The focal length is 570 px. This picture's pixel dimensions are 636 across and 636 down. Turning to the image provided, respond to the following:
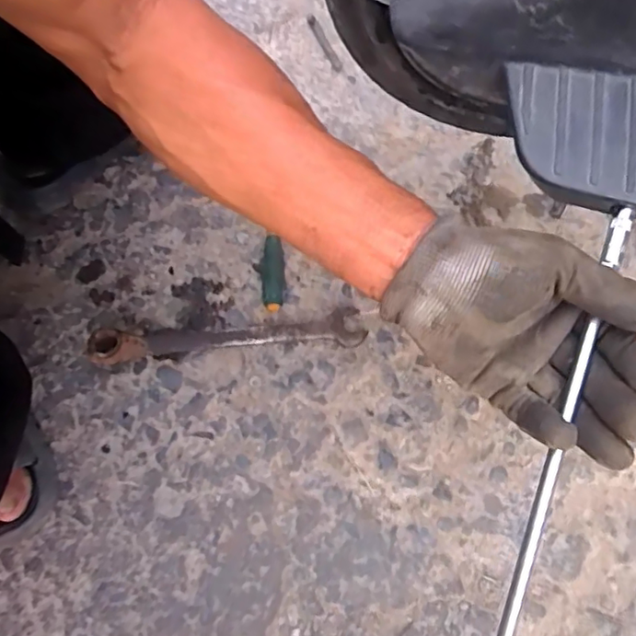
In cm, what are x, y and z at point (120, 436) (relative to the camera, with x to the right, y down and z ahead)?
(-19.5, 11.7, 56.7)

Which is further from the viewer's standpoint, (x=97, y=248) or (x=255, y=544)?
(x=97, y=248)

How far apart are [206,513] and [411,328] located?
31.9 centimetres

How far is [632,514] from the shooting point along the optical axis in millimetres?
553

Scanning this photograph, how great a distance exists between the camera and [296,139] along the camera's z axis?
1.095 feet

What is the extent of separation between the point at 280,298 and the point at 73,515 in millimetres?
287

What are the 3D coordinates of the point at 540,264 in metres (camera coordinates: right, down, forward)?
(0.116, -0.028, 0.297)

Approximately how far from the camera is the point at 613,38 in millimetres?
297

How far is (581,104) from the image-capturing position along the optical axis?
32.5 cm

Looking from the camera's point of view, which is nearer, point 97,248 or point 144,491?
point 144,491

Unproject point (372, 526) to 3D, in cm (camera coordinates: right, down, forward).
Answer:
(5.1, 19.7, 54.3)

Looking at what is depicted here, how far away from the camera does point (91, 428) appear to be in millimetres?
569

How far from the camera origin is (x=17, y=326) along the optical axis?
60.3cm

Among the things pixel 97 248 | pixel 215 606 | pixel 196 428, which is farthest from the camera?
pixel 97 248

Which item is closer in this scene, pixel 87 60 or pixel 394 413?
pixel 87 60

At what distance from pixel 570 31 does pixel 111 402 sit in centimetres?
49.9

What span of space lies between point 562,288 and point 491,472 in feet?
1.016

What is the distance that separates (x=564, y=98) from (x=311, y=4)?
1.805 feet

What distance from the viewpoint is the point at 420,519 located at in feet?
1.782

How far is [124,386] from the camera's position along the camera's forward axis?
0.585 m

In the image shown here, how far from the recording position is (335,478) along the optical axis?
553 mm

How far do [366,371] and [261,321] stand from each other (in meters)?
0.122

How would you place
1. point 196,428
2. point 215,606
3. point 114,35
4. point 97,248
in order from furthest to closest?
point 97,248 > point 196,428 > point 215,606 > point 114,35
